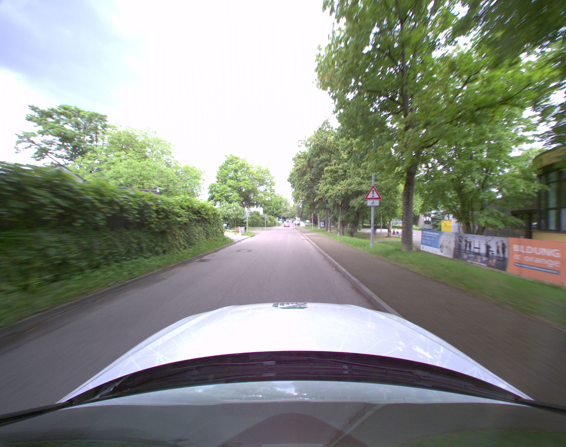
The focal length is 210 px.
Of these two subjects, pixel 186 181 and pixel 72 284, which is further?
pixel 186 181

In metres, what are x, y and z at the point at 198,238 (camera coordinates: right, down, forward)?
(-4.61, 0.84, 11.02)

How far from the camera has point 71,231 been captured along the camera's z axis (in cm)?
504

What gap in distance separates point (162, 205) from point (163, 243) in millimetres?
1436

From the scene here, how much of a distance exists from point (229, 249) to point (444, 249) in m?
15.0

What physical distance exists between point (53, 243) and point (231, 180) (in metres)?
33.6

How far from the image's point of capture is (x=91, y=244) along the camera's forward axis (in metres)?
5.23

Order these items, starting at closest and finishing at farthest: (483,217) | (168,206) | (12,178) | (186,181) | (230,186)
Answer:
(12,178) < (168,206) < (483,217) < (186,181) < (230,186)

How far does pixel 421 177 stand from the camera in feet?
56.6

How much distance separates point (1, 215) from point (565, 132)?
10.4 m

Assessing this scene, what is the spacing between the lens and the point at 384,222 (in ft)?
97.5

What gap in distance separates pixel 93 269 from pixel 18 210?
1834 mm

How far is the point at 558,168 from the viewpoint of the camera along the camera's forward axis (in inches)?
192

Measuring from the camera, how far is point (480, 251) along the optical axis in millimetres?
12412

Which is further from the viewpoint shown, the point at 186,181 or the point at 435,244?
the point at 186,181

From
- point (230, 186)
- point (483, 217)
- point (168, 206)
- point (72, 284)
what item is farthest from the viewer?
point (230, 186)

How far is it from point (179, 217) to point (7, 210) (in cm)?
485

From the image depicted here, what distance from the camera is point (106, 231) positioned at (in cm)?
582

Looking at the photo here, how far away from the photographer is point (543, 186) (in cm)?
1216

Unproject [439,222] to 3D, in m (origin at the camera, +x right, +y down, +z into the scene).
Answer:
(27.34, 0.08, 38.04)

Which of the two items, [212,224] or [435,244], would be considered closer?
[212,224]

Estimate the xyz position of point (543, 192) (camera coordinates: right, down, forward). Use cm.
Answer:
(1491, -170, 1229)

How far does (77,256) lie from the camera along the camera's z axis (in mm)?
4840
